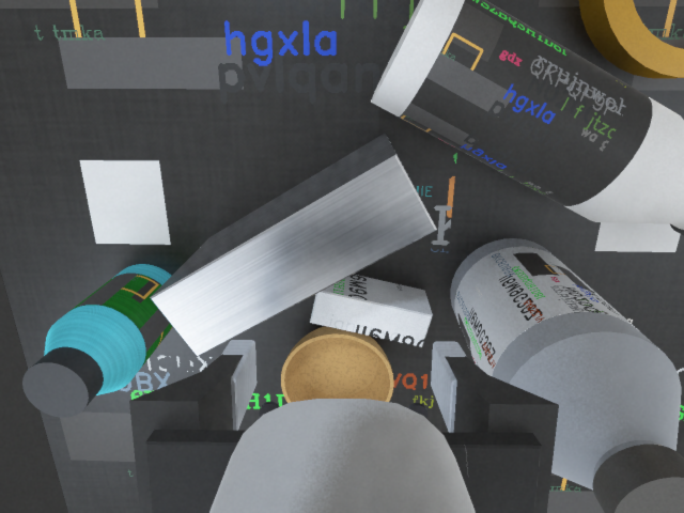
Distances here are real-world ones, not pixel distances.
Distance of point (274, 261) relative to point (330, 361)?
around 5 in
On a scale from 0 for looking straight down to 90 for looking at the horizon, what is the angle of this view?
around 21°
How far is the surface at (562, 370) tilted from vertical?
around 35°
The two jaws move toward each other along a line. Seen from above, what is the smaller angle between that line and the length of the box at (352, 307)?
around 12°
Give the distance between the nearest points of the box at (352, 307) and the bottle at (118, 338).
around 3 in
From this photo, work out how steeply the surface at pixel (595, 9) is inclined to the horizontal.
around 90°
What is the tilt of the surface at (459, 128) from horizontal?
around 48°
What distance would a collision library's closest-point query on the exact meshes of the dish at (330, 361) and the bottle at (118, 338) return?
around 3 in
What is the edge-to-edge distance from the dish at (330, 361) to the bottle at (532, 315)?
around 2 in
